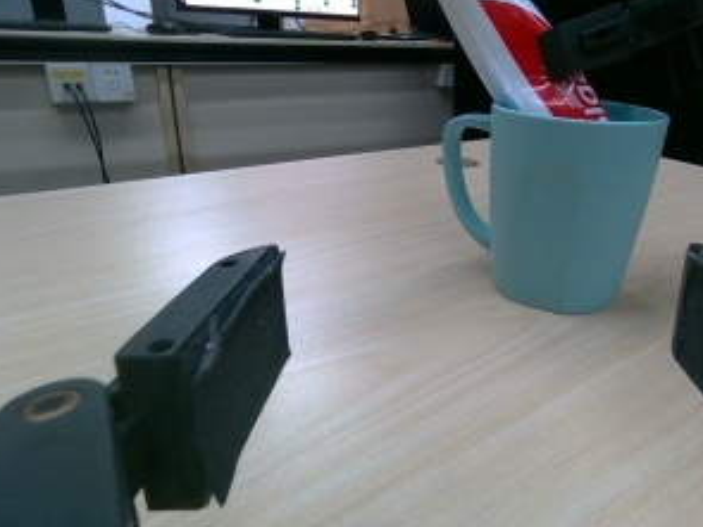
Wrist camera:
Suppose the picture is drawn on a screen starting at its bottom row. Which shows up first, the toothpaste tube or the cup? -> the cup
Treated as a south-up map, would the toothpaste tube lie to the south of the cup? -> yes
